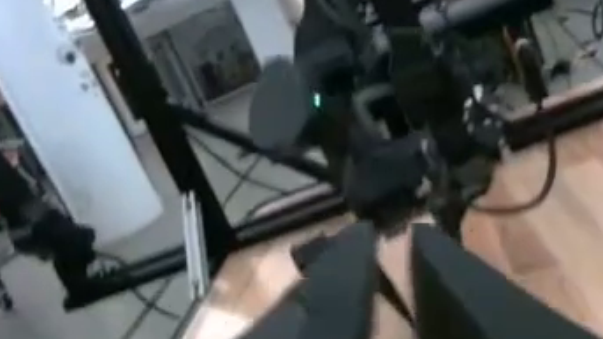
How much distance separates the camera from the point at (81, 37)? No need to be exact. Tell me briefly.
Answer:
388 cm or so.
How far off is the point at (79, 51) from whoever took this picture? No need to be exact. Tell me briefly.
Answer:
Roughly 382 cm.
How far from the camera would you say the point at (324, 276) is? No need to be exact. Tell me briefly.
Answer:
Approximately 8 cm.
